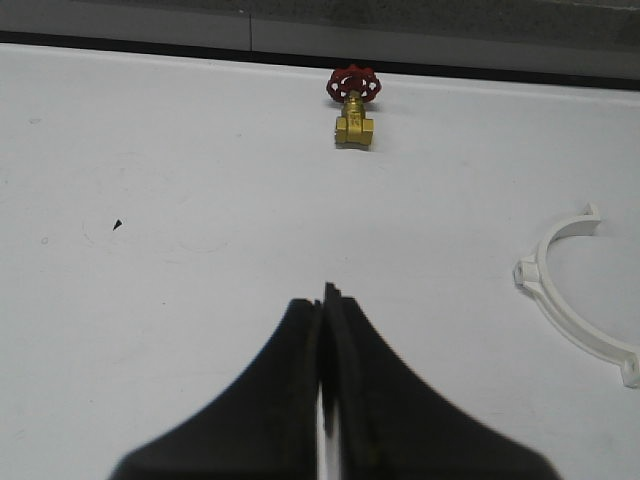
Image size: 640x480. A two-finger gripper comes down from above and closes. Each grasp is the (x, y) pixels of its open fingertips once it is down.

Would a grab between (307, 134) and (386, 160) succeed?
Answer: No

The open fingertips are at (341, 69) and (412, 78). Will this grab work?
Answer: No

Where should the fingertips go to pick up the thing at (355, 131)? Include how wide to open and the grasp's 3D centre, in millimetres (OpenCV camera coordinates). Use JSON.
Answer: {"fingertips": [[320, 106], [397, 128]], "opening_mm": 77, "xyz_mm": [35, -95, 464]}

